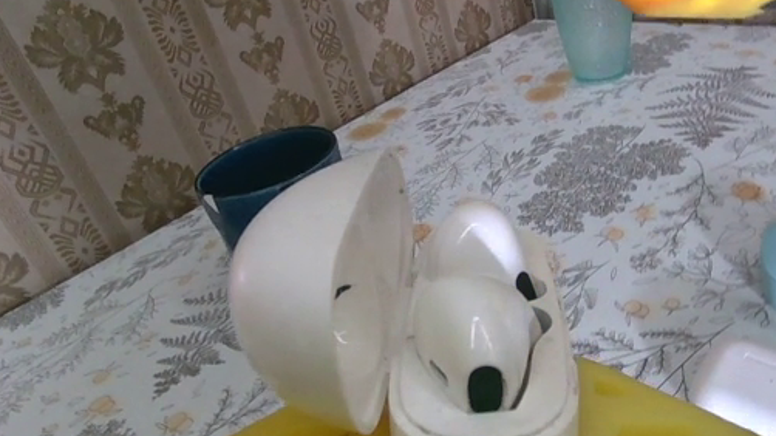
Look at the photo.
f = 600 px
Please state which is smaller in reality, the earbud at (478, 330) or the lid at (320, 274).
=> the earbud
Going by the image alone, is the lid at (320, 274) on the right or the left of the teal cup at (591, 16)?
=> left
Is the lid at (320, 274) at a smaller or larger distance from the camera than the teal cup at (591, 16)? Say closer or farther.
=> closer
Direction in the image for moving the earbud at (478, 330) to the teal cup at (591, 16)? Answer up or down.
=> up
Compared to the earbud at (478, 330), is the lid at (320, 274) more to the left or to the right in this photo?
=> left
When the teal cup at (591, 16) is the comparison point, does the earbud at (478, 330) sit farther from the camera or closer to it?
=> closer
